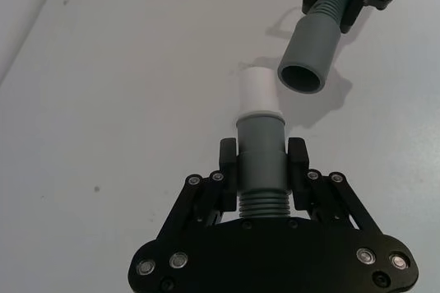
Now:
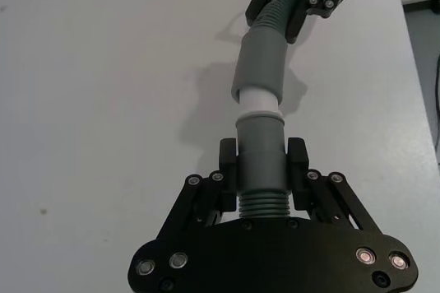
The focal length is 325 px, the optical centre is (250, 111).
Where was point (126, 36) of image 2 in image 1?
[177, 28]
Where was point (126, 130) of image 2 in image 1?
[174, 117]
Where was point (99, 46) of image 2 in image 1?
[152, 37]
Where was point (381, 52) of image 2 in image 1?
[428, 55]
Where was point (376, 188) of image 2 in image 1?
[416, 191]
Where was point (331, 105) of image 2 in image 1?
[374, 106]
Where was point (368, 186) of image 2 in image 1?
[408, 188]
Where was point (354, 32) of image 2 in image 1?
[402, 34]
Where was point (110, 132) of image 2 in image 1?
[159, 117]
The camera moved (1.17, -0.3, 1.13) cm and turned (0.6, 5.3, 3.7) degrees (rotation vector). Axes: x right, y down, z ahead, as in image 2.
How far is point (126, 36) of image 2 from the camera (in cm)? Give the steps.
Same point in image 1: (177, 28)
Lens distortion: small
Without the rotation = (177, 28) rotated by (-0.6, -5.3, -3.7) degrees = (140, 35)
Parallax in x = 140 − 126 = 14 px
Pixels from centre = 140 − 250 = -110 px
Depth = (focal length × move right − pixels from centre × move ahead) ÷ parallax = (325 × 1.17 − (-110) × 1.13) ÷ 14 = (380.25 − (-124.3)) ÷ 14 = 504.55 ÷ 14 = 36.0 cm
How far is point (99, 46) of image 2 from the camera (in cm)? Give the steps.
Same point in image 1: (152, 37)
Lens distortion: small
Without the rotation = (152, 37) rotated by (-0.6, -5.3, -3.7) degrees = (114, 46)
Parallax in x = 114 − 99 = 15 px
Pixels from centre = 114 − 250 = -136 px
Depth = (focal length × move right − pixels from centre × move ahead) ÷ parallax = (325 × 1.17 − (-136) × 1.13) ÷ 15 = (380.25 − (-153.68)) ÷ 15 = 533.93 ÷ 15 = 35.6 cm
